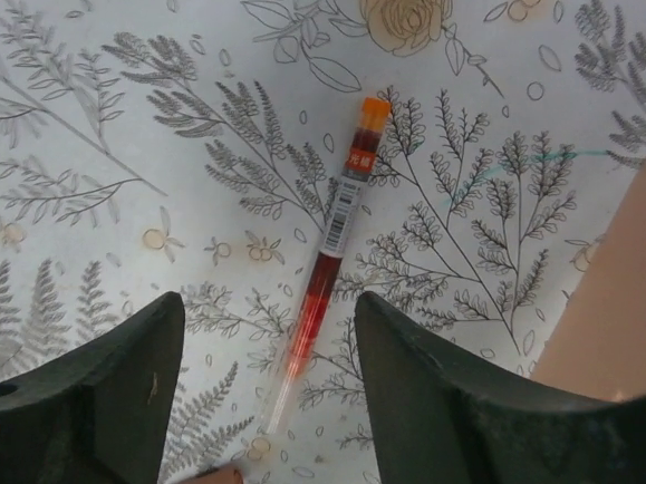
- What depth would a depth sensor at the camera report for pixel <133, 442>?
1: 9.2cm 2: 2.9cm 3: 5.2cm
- 1
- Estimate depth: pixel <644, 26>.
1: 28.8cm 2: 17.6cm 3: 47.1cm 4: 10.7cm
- 2
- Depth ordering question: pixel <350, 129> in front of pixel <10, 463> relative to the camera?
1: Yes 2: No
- 2
